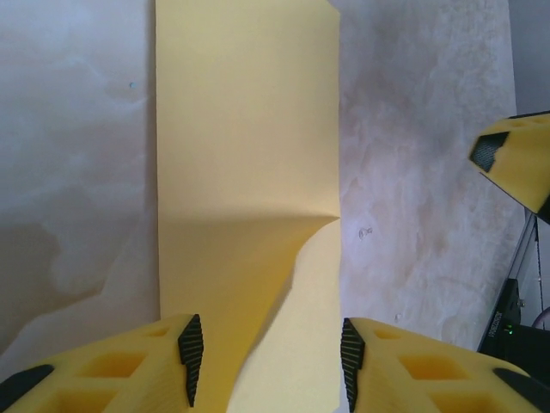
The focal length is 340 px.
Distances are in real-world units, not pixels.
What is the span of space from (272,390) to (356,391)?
0.069m

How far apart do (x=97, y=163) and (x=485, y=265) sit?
39.7 centimetres

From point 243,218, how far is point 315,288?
0.180ft

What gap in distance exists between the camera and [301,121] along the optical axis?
150 mm

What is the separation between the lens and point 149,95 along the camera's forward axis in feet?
0.332

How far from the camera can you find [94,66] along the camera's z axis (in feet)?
0.297

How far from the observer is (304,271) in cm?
15.2

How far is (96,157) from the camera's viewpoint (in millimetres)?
91

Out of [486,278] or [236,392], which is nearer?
[236,392]

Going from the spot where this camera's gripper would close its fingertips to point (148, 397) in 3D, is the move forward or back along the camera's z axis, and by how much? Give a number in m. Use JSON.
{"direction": "back", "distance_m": 0.037}

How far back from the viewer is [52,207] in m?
0.084

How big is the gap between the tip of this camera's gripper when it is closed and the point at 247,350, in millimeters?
41

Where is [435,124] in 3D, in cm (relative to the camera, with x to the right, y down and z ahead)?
(12.8, -6.5, 25.8)

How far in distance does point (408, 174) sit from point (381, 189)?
3.8 centimetres

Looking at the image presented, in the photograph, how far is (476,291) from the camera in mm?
340

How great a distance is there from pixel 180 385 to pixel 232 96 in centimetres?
9.4

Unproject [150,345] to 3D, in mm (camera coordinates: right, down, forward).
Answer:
(-26, 29, 72)

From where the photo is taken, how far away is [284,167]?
142 mm

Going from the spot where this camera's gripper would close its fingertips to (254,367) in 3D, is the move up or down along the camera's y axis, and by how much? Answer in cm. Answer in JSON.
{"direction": "down", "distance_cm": 2.8}

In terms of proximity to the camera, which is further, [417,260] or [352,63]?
[417,260]

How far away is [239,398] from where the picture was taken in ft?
0.415

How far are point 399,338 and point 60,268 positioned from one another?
0.084m

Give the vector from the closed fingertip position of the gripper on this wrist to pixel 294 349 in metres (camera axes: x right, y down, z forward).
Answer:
(0.010, 0.027, 0.054)

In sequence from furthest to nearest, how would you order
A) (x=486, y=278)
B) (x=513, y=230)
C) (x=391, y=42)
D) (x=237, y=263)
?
(x=513, y=230) → (x=486, y=278) → (x=391, y=42) → (x=237, y=263)

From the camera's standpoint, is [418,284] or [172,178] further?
[418,284]

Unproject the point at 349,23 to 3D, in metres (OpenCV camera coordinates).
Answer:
(0.042, -0.097, 0.175)

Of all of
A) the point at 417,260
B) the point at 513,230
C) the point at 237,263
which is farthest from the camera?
the point at 513,230
